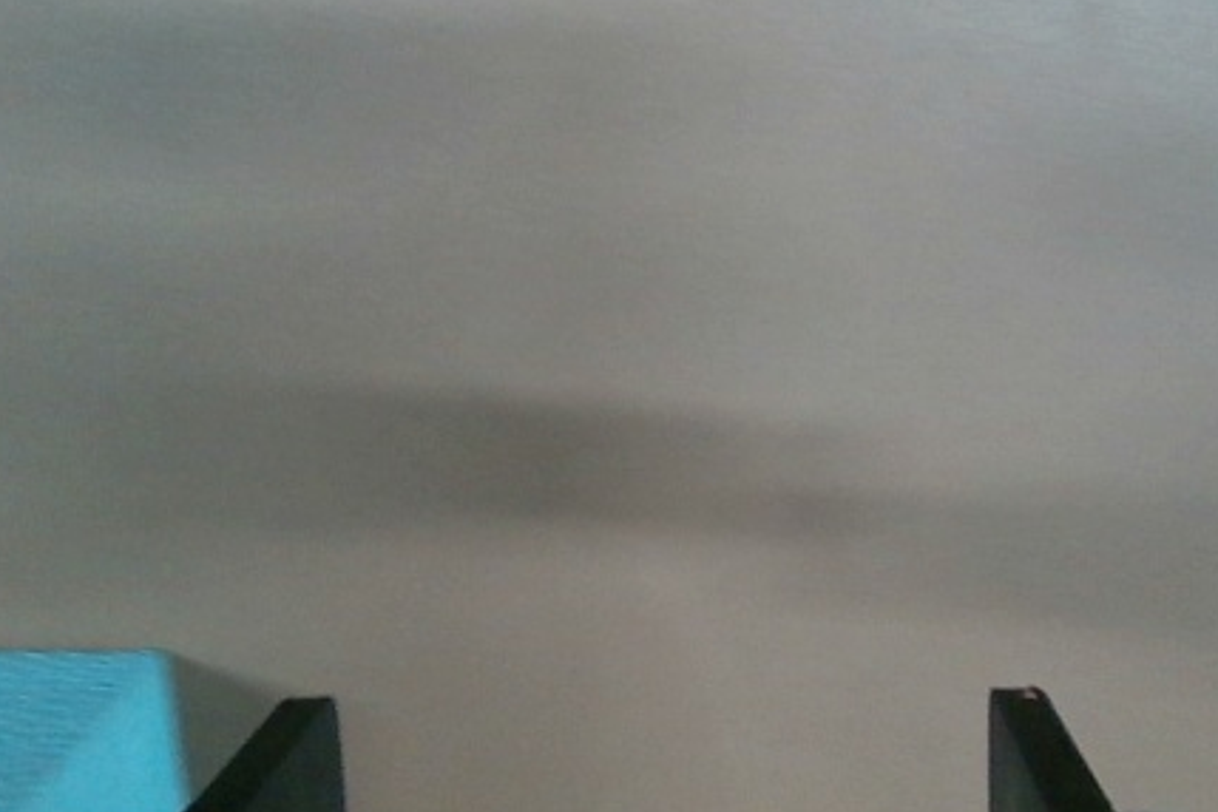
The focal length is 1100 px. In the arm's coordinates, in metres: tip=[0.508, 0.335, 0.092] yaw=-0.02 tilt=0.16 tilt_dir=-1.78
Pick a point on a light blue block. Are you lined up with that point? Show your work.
Light blue block: pixel (1, 767)
Where the gripper would land: (702, 454)
Offset right in the image ~ -0.143 m
Offset up in the image ~ -0.049 m
Image right, in the arm's axes = (cos(yaw), sin(yaw)) = (cos(-0.02), sin(-0.02)) = (1.000, -0.020)
Image up, in the arm's axes = (-sin(yaw), cos(yaw)) = (0.020, 1.000)
Move = offset right * image right + offset up * image up = -0.143 * (1.000, -0.020) + (-0.049) * (0.020, 1.000) = (-0.144, -0.046) m
New position = tip + move = (0.508, 0.335) + (-0.144, -0.046) = (0.364, 0.289) m
Distance to move = sqrt((-0.144)**2 + (-0.046)**2) = 0.151 m
Lined up (within 0.02 m)? 0.151 >= 0.02, so no
